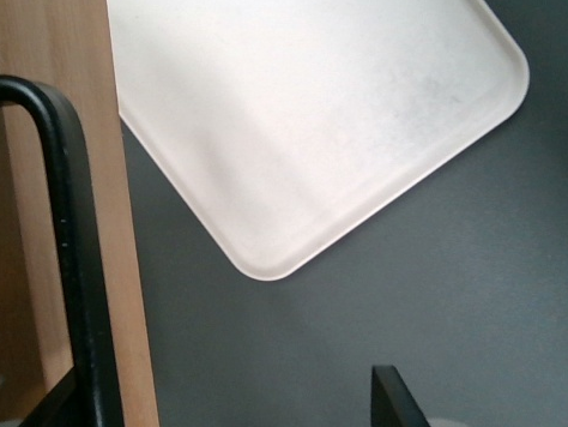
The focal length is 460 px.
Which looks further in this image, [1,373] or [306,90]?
[306,90]

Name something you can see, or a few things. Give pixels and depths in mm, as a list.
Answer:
- black bar handle (77,275): 116 mm

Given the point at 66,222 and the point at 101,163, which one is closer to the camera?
the point at 66,222

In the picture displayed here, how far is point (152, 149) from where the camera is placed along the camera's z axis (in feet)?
1.279

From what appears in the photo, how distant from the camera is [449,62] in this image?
352 mm

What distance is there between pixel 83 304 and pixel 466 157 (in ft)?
1.043

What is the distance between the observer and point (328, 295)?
39.2cm

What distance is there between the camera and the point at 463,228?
37.0cm

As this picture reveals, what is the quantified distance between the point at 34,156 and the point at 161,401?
336mm

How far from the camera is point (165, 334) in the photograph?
1.368ft

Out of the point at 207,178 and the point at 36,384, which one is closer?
the point at 36,384

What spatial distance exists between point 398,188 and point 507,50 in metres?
0.126

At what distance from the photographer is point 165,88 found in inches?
15.01

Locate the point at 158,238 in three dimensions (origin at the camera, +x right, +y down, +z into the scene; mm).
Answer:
(-111, 22, 403)

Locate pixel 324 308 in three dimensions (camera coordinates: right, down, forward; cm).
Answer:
(3.4, 8.1, 39.4)

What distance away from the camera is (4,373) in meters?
0.134

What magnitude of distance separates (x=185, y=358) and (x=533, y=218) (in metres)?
0.315

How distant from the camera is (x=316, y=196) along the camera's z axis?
1.247 ft
